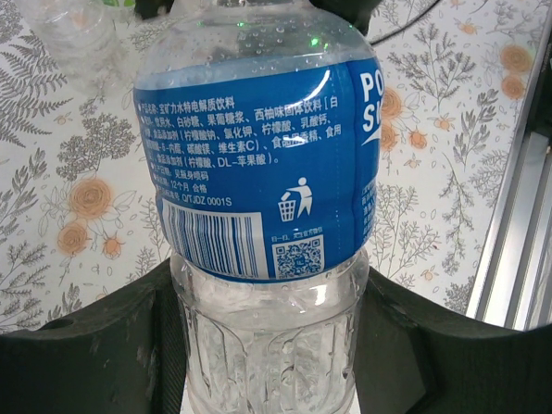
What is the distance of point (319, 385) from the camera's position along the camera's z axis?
103mm

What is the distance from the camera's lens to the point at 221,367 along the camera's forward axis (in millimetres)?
101

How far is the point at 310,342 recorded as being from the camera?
0.094m

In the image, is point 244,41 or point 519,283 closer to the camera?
point 244,41

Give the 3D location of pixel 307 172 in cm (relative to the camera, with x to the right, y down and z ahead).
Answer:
(0.6, -0.7, 7.4)

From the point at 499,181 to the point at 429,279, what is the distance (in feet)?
0.456

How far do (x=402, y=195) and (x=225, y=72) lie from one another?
34.2cm

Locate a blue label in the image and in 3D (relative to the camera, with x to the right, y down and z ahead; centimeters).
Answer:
(260, 173), at (-0.3, -0.7, 7.2)

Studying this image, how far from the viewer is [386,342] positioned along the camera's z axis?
0.089 m

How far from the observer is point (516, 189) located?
39.6 centimetres

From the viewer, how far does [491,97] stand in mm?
424

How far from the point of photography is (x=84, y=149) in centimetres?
36.0

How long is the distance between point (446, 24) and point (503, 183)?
0.207m

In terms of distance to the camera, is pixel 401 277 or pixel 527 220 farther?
pixel 527 220

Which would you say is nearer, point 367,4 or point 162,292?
point 162,292

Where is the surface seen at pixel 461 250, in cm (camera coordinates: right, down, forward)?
(18.8, 4.4, 37.1)

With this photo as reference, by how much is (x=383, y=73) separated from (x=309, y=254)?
1.288 feet

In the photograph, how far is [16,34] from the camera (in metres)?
0.387
